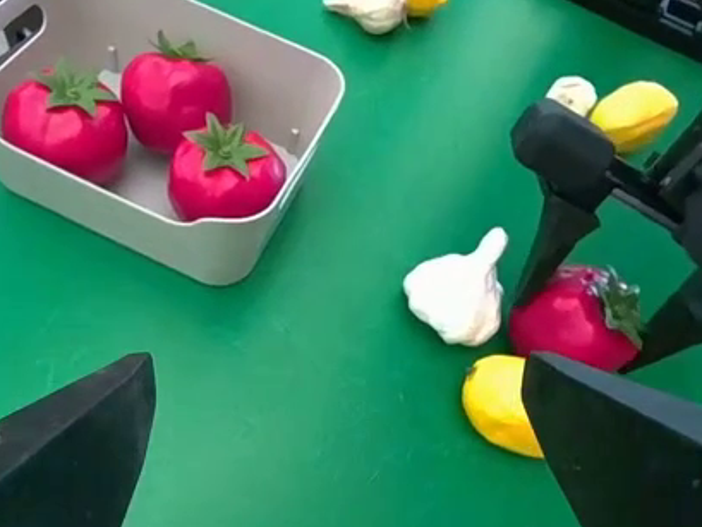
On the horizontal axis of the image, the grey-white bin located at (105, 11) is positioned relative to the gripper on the left.
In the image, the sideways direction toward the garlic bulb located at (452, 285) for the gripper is right.
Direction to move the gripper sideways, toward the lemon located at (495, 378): right.
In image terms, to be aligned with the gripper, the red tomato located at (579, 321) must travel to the left.
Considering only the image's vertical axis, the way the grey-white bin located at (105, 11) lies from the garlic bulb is up.
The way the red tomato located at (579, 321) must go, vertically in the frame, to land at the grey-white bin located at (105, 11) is up.
